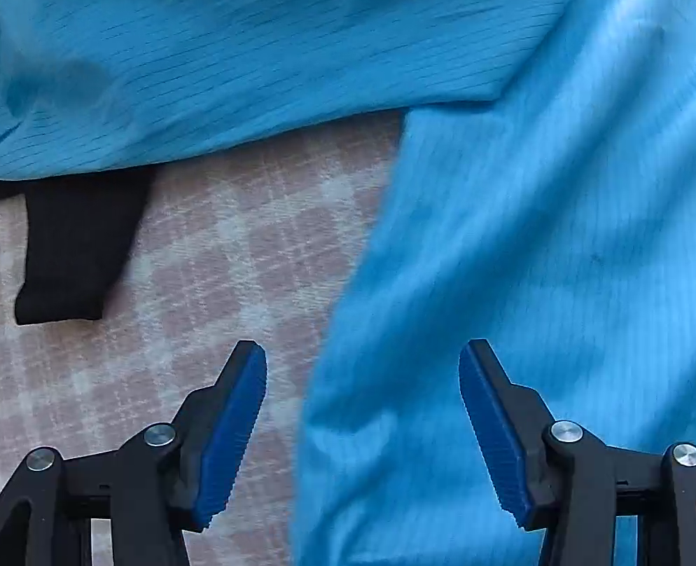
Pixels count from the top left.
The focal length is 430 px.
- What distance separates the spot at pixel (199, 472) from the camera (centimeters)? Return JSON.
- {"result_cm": 7.2}
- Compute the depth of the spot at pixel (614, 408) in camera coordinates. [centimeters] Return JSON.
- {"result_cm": 15.5}
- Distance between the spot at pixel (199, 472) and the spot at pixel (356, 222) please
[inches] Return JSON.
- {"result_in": 6.1}
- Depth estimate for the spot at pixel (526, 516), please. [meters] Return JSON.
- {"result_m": 0.065}
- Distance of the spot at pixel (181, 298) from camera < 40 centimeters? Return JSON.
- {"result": true}
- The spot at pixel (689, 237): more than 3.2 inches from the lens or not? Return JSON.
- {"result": true}
